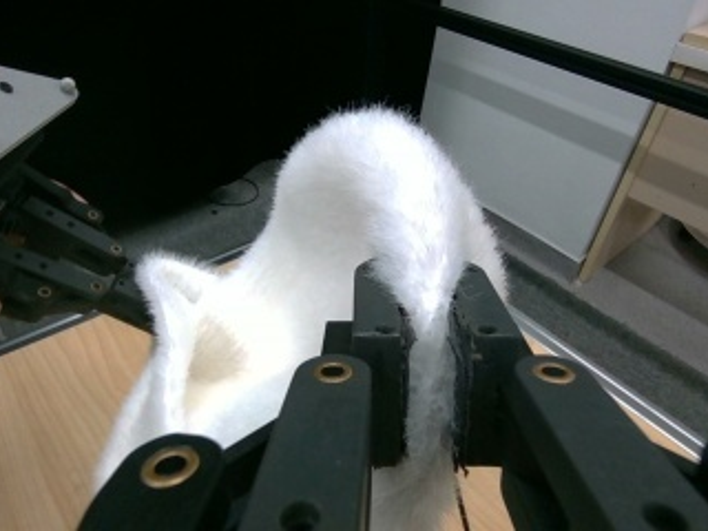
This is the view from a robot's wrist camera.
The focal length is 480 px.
Give me the range from the camera to pixel (x=14, y=49). No need to be exact. Approx. 1.1 metres
How far is pixel (x=664, y=248) located from the fabric at pixel (x=428, y=299)? No need to be exact. Approx. 1.8 metres
Estimate the camera's range to pixel (x=171, y=204). No need to be exact. Approx. 1.6 metres
